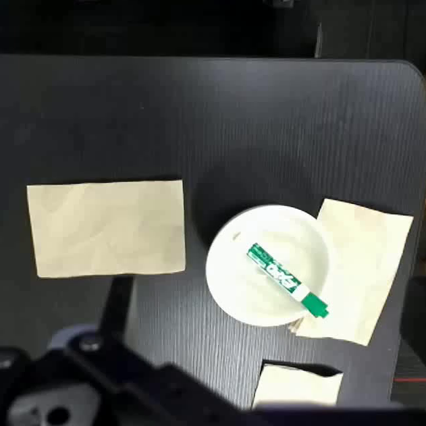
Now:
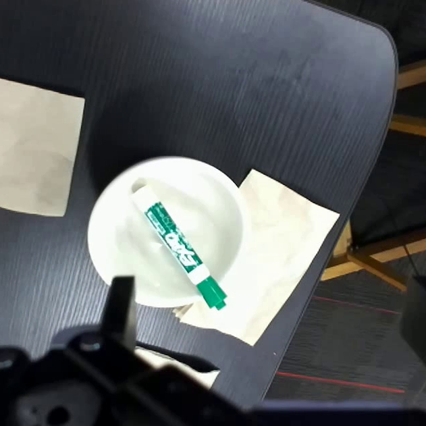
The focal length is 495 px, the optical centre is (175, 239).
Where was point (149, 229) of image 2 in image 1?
[253, 266]
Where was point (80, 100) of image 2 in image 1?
[179, 182]
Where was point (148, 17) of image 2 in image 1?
[215, 110]
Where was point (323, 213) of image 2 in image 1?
[397, 219]
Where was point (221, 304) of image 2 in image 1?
[324, 313]
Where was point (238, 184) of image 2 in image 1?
[315, 214]
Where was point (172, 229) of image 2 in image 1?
[270, 261]
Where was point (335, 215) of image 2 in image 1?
[409, 218]
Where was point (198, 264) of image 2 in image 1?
[298, 284]
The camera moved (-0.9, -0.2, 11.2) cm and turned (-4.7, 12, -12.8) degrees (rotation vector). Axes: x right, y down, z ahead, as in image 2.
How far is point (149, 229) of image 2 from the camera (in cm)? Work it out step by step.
Match in image 1: (253, 266)
Lens distortion: small
Corrected for the turn = (253, 266) rotated by (4.7, -12, 12.8) degrees = (146, 230)
Parallax in x = 146 - 149 = -3 px, too small to triangulate
Estimated depth ≈ 44.3 cm
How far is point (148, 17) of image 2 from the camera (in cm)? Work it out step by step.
Match in image 1: (215, 110)
Lens distortion: small
Corrected for the turn = (215, 110) rotated by (4.7, -12, 12.8) degrees = (144, 67)
Parallax in y = 67 - 17 = 50 px
Pixels from centre = 67 - 239 = -172 px
Depth = (focal length * move down - pixels from centre * move ahead) / parallax = (495 * (-0.2) - (-172) * 11.2) / 50 = (-99 - (-1926.4)) / 50 = 1827.4 / 50 = 36.5 cm
